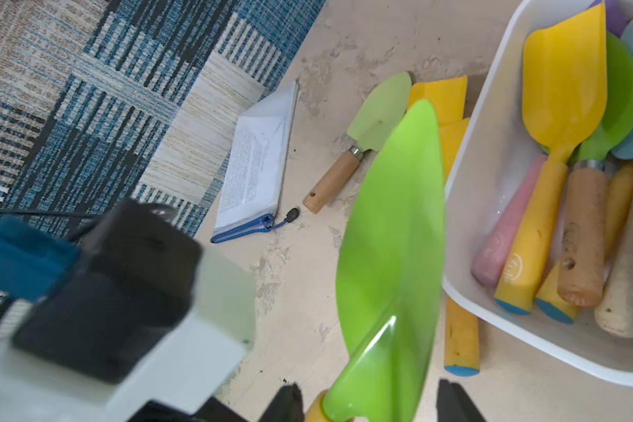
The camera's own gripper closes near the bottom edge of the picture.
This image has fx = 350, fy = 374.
**In a straight line, how far is the yellow shovels @ x=441, y=95 from the fingertips in mm?**
Approx. 311mm.

